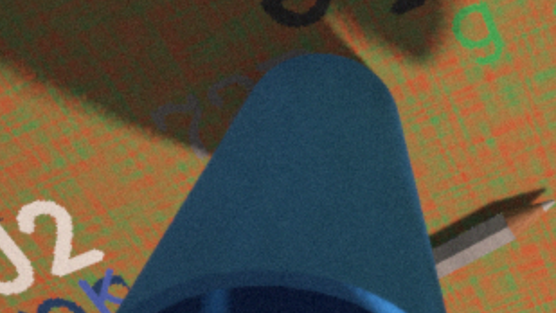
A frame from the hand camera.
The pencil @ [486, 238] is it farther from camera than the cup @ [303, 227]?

Yes.

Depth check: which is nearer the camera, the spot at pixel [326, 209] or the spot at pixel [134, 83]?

The spot at pixel [326, 209].

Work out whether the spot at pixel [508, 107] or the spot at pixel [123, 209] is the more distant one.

The spot at pixel [123, 209].

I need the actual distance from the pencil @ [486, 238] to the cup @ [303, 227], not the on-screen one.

Approx. 119 mm.

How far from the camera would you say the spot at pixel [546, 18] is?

Approx. 207 mm.

